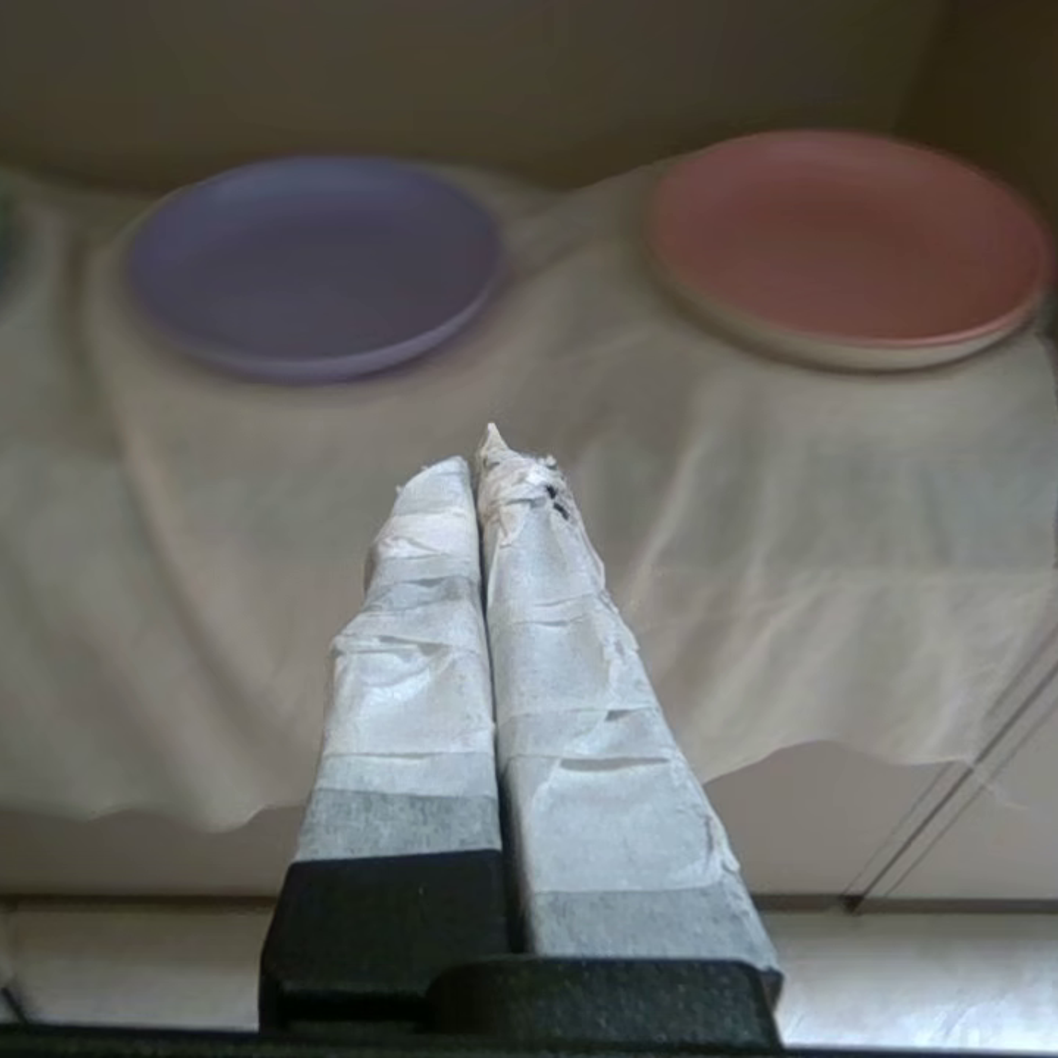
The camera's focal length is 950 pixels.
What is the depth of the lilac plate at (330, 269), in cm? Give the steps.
True size ≈ 19.3 cm
Opposite edges: (126, 278), (503, 262)
Size in the image = √((503 - 126)² + (278 - 262)²) = 377 px
Depth = focal length · true size / size in the image = 950 · 19.3 / 377 = 48.6 cm
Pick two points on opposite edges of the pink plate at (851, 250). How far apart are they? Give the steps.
True size ≈ 19.8 cm
Opposite edges: (643, 227), (1056, 273)
Size in the image = √((1056 - 643)² + (273 - 227)²) = 416 px
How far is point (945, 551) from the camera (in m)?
0.463
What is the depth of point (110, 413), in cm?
43.9
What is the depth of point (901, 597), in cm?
47.1
